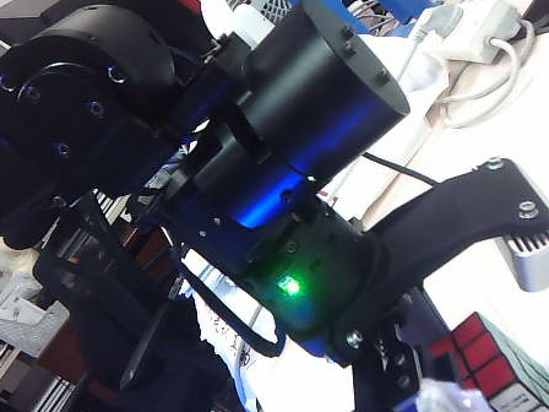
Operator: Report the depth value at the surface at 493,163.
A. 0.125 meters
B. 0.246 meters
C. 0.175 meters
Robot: B.
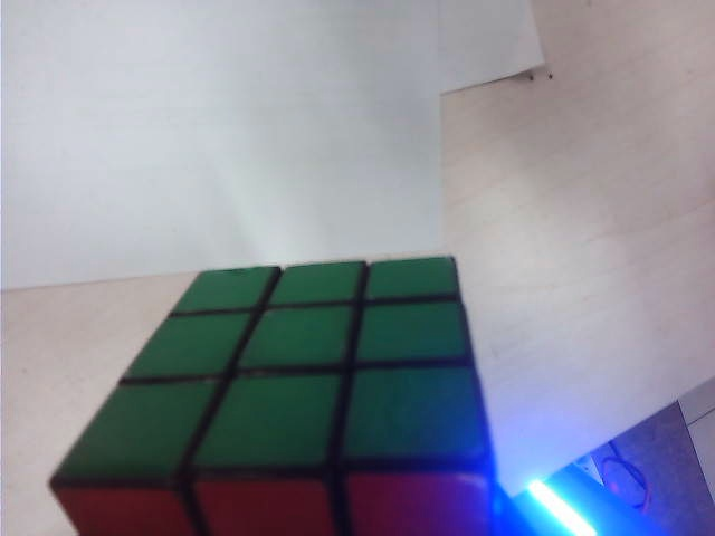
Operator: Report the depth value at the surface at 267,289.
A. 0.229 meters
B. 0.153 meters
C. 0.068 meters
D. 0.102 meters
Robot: D.
